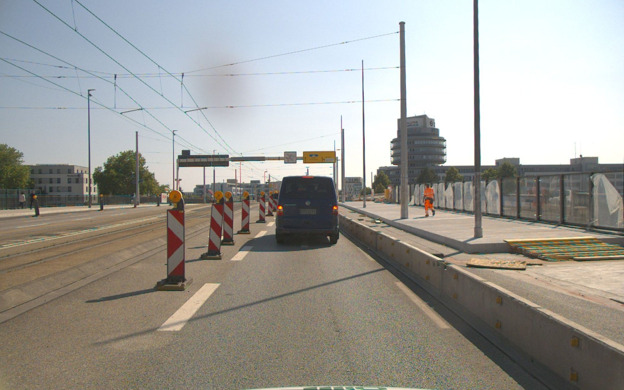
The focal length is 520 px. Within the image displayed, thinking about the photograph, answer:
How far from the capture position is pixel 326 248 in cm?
1450

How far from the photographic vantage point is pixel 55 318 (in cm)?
622

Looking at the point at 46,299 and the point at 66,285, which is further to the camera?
the point at 66,285

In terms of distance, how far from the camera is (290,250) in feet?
45.3

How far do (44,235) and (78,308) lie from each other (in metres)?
11.8

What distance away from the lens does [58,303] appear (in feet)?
23.4

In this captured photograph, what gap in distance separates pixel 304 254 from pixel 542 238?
22.9ft

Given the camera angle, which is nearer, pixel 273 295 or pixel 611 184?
pixel 273 295

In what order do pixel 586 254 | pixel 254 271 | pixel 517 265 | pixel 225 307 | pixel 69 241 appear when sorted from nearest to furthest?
pixel 225 307 < pixel 254 271 < pixel 517 265 < pixel 586 254 < pixel 69 241

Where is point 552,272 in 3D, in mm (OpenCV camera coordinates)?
(4887, 1590, 10905)

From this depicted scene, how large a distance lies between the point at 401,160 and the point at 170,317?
71.3 feet

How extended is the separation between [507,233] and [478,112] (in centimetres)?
375

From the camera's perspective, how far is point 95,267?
9.84 m

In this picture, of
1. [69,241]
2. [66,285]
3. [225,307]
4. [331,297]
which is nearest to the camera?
[225,307]

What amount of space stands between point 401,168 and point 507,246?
1333 cm

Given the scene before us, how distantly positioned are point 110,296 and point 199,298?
1318mm

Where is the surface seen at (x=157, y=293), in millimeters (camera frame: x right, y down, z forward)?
(-2429, 1473, 7970)

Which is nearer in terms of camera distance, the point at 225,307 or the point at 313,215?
the point at 225,307

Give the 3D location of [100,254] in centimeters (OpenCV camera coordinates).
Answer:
(-472, 130, 1145)

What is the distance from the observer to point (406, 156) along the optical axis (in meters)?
27.1

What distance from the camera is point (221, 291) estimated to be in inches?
324

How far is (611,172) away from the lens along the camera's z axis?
16655mm

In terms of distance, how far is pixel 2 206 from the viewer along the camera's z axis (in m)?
48.2
